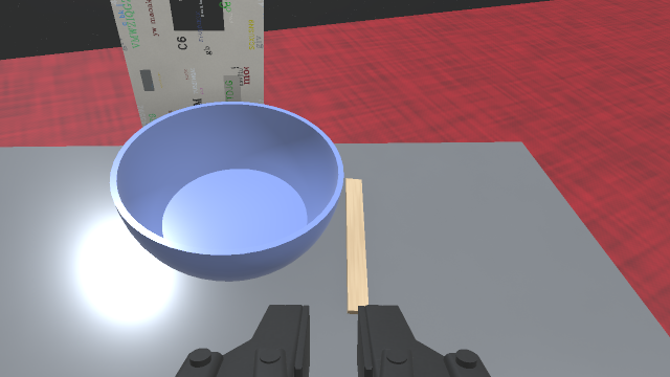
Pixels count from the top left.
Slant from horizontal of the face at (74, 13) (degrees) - 90 deg
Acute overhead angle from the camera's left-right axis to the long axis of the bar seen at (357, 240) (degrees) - 90 deg
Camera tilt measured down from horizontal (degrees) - 44 deg
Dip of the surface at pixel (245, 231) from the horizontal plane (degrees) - 0 deg
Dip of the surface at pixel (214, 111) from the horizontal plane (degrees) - 87 deg
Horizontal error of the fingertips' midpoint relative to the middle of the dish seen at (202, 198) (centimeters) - 10 cm
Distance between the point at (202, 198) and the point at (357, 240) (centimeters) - 9 cm
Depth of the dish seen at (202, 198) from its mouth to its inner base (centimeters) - 4 cm
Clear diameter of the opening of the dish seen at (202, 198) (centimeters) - 10 cm
